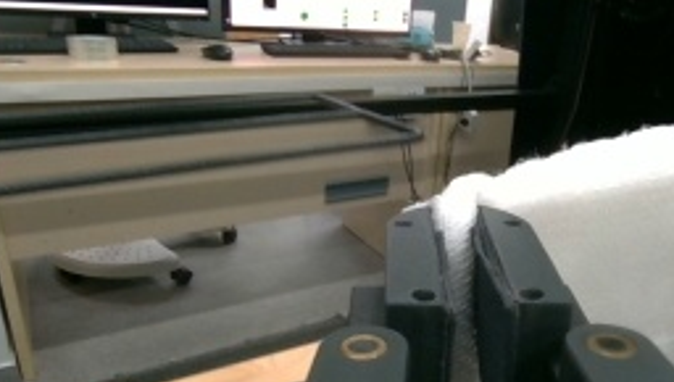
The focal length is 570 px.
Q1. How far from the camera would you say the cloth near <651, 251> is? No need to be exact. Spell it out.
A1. Twelve centimetres.

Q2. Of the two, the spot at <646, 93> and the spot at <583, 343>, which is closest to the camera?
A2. The spot at <583, 343>.

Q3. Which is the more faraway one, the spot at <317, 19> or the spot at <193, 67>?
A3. The spot at <317, 19>.

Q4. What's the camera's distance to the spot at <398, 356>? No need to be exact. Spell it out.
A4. Seven centimetres.

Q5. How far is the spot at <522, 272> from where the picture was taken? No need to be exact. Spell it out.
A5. Eight centimetres.

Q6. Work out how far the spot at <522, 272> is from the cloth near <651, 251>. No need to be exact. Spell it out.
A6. Six centimetres.

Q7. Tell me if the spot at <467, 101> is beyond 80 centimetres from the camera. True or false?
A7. True.

